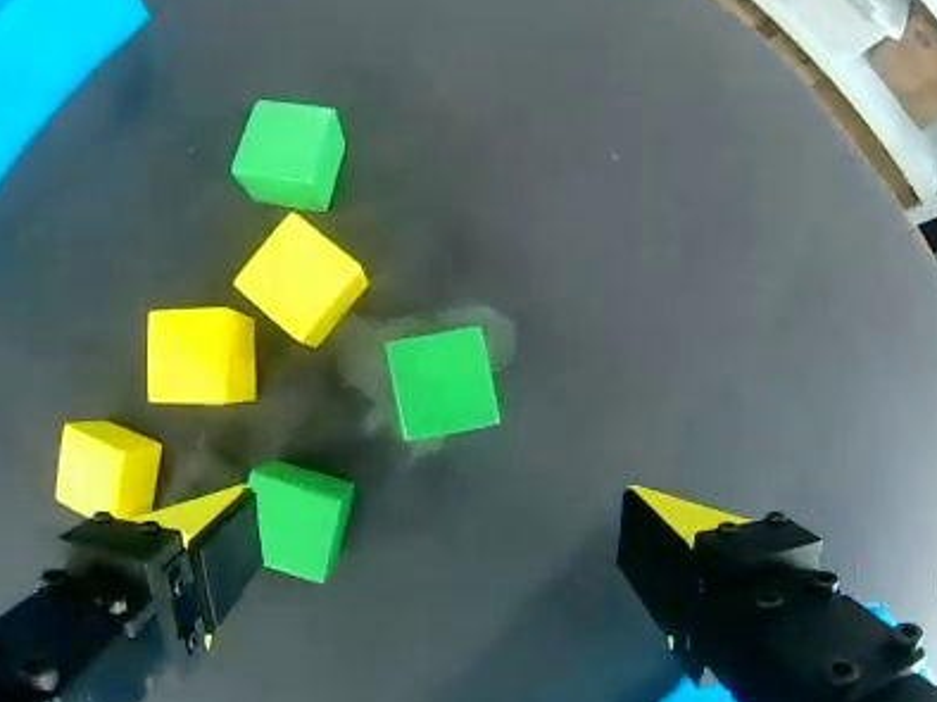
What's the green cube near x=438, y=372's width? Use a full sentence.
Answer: The real width of the green cube near x=438, y=372 is roughly 2.7cm.
